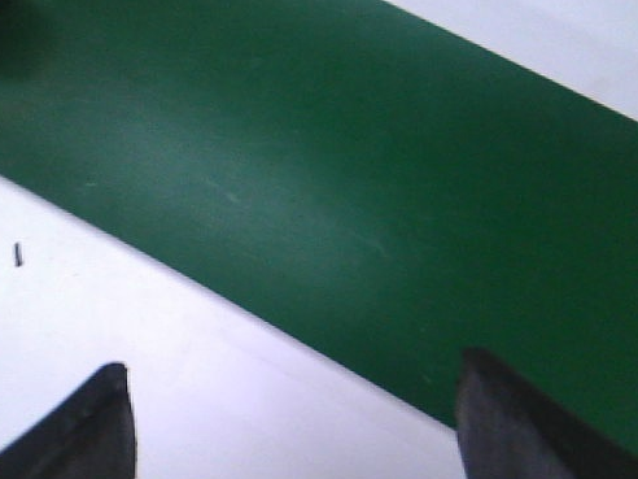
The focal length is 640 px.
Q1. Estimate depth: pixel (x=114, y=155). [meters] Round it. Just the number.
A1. 0.27

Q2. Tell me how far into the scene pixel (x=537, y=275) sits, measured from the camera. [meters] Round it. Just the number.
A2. 0.27

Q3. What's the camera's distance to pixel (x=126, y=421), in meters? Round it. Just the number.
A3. 0.11

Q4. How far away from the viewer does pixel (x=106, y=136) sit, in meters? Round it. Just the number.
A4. 0.27

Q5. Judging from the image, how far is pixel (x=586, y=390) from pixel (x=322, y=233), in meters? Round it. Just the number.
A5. 0.12

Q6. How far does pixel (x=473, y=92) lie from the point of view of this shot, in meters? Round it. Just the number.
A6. 0.28

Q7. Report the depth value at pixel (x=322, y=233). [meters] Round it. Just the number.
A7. 0.27

